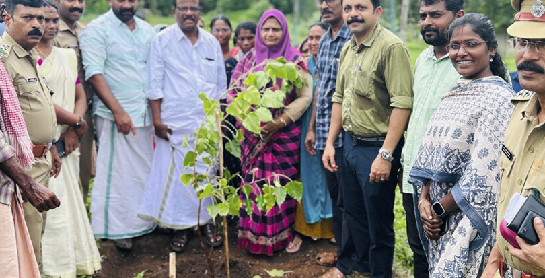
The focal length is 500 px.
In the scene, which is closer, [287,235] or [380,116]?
[380,116]

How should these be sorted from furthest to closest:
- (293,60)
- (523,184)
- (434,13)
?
1. (293,60)
2. (434,13)
3. (523,184)

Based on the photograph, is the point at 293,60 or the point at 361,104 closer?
the point at 361,104

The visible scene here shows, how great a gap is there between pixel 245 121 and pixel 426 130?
1042mm

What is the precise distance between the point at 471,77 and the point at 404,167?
82cm

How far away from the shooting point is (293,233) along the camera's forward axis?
15.4ft

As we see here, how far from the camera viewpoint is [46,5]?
3.63 m

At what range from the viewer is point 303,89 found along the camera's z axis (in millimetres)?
4378

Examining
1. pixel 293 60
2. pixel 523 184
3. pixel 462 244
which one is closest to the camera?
pixel 523 184

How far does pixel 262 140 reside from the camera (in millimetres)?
4277

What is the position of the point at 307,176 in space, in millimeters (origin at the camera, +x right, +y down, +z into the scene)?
(324, 338, 4530)

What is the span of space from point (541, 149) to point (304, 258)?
2.98 m

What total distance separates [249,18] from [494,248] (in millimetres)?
19134

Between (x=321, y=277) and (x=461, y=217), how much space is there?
1710mm

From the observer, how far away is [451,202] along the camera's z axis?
254 cm

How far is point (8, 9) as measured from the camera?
3.25m

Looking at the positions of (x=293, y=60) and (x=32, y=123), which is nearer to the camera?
(x=32, y=123)

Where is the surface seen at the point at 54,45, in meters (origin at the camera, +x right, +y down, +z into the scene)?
(-1.86, -0.80, 4.26)

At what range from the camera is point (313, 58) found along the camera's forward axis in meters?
4.67

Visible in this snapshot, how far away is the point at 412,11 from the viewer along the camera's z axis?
19.4 meters

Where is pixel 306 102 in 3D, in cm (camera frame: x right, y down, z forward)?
(30, -32, 433)

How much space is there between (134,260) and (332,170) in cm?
203

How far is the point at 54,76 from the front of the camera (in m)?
3.80
